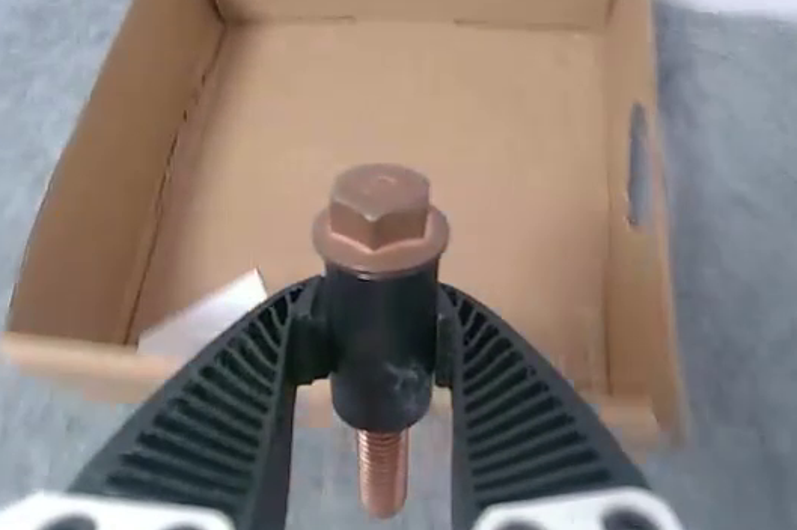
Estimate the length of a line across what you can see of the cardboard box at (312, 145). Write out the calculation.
Physical span ≈ 19.8 cm
Edge pixels: (78, 127), (660, 173)
Apparent span = √((660 - 78)² + (173 - 127)²) = 584 px
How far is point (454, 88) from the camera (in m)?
0.314
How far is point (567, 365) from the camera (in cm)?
24.8
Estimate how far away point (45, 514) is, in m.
0.073
